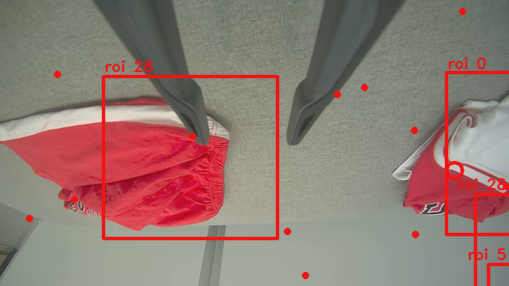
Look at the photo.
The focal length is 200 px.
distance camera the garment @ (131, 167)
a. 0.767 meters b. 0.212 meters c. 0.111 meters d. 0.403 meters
b.
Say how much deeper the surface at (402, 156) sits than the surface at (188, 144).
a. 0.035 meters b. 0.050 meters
a.
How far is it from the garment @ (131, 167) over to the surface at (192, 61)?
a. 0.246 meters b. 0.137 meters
b.
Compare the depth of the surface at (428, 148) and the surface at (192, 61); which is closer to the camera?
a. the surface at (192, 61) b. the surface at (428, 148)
a.
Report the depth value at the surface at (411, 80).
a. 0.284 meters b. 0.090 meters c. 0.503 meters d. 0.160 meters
d.
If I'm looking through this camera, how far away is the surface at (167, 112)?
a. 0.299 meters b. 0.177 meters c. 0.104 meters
b.
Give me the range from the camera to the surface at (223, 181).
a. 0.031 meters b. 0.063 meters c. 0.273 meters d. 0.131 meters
c.
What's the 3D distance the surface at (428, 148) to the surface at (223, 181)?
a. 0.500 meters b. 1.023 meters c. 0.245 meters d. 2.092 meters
c.
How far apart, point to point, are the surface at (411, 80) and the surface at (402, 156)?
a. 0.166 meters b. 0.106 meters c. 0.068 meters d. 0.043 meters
b.
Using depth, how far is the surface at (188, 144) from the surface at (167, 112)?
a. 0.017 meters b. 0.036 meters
b.
